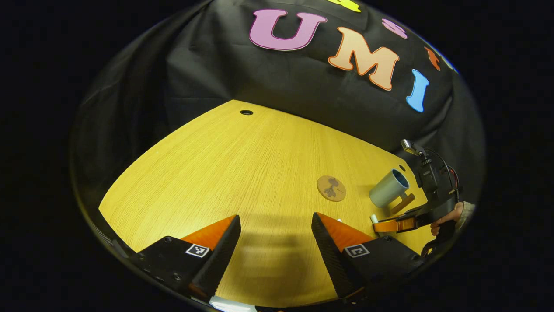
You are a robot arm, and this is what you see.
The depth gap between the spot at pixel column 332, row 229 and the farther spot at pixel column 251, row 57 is 14.3 inches.
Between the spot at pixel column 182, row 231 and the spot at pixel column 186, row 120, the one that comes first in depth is the spot at pixel column 182, row 231.
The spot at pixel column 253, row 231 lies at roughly 7.8 inches from the camera.
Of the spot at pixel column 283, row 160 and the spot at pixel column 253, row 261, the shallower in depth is the spot at pixel column 253, row 261.
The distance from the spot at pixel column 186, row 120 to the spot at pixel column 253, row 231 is 28.3 inches.
